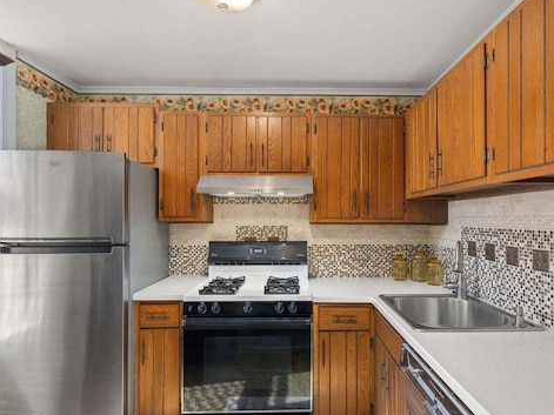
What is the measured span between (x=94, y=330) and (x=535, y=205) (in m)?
2.45

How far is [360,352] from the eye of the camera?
2.21 meters

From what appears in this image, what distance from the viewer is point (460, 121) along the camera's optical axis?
177 cm

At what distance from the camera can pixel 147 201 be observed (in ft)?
8.42

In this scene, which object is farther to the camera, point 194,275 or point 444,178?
point 194,275

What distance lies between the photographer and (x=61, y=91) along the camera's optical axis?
2891mm

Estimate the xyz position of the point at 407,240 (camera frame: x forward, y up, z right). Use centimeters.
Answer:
(288, -27, 108)

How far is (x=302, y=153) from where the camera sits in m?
2.70

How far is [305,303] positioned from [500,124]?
1431 mm

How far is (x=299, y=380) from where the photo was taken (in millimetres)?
2181

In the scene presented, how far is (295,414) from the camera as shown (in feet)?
7.13

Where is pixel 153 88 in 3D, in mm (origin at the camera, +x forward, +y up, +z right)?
(3019, 959, -992)

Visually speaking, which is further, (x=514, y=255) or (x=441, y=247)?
(x=441, y=247)

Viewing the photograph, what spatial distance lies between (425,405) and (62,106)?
116 inches

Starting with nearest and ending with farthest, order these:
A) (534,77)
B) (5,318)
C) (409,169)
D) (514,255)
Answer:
(534,77) → (514,255) → (5,318) → (409,169)

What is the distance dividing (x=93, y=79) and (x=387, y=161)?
2.33 metres

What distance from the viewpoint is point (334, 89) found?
292 cm

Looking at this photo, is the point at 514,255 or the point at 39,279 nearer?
the point at 514,255

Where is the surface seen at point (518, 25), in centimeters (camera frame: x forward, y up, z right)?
(130, 68, 90)

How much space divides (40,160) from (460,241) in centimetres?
255

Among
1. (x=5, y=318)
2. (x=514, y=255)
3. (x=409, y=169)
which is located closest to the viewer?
(x=514, y=255)

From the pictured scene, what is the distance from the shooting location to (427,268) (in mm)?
2670

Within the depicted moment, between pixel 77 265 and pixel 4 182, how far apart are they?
615mm
